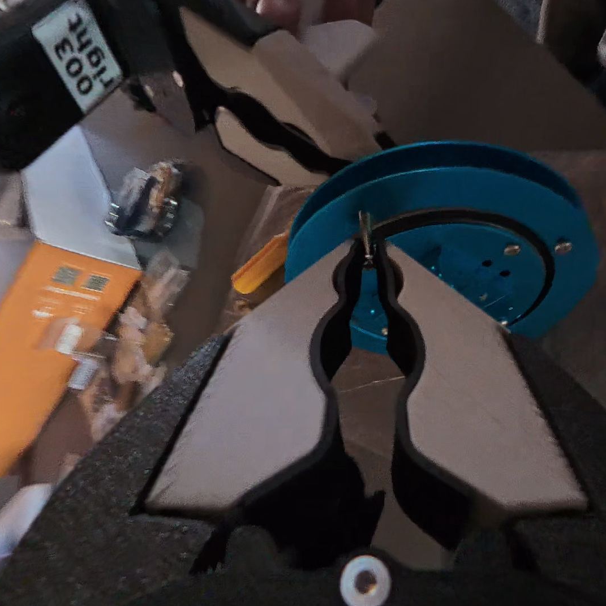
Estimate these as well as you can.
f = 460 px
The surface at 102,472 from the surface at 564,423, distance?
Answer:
About 7 cm
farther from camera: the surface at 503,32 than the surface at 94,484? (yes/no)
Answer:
Yes
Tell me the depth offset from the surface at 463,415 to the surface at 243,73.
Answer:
About 10 cm
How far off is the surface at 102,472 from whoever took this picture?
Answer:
About 7 cm
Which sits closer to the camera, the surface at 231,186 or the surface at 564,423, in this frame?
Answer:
The surface at 564,423
